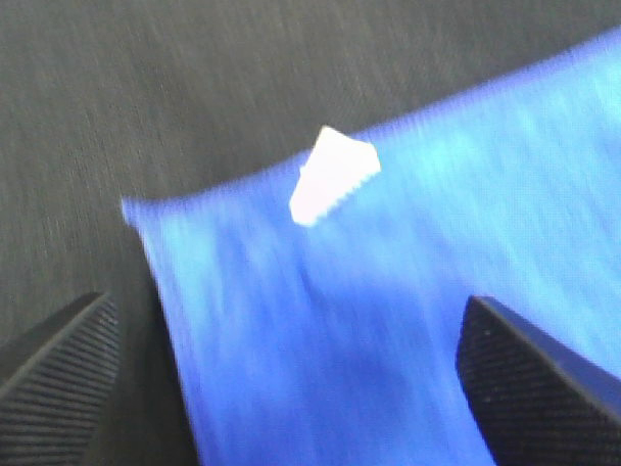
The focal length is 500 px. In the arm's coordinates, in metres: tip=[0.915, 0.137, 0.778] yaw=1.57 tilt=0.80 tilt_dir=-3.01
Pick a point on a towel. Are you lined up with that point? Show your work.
Towel: pixel (304, 314)
Where the gripper would land if it went straight down: (306, 354)
Error right in the image: about -0.001 m
Error up in the image: about 0.013 m
Image right, in the arm's axes = (cos(yaw), sin(yaw)) = (cos(1.57), sin(1.57)) = (0.001, 1.000)
Image up, in the arm's axes = (-sin(yaw), cos(yaw)) = (-1.000, 0.001)
Move = error right * image right + error up * image up = -0.001 * (0.001, 1.000) + 0.013 * (-1.000, 0.001) = (-0.013, -0.001) m
Target = tip + move = (0.915, 0.137) + (-0.013, -0.001) = (0.902, 0.136) m
Distance to move = sqrt((-0.013)^2 + (-0.001)^2) = 0.013 m
Lined up (within 0.02 m)? 0.013 < 0.02, so yes
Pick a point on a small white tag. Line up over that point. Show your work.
Small white tag: pixel (332, 175)
Where the gripper would land if it went straight down: (306, 354)
Error right in the image: about 0.010 m
Error up in the image: about 0.063 m
Image right, in the arm's axes = (cos(yaw), sin(yaw)) = (cos(1.57), sin(1.57)) = (0.001, 1.000)
Image up, in the arm's axes = (-sin(yaw), cos(yaw)) = (-1.000, 0.001)
Move = error right * image right + error up * image up = 0.010 * (0.001, 1.000) + 0.063 * (-1.000, 0.001) = (-0.063, 0.010) m
Target = tip + move = (0.915, 0.137) + (-0.063, 0.010) = (0.852, 0.147) m
Distance to move = sqrt((-0.063)^2 + 0.010^2) = 0.064 m
Lined up already (within 0.02 m)? 0.064 >= 0.02, so no
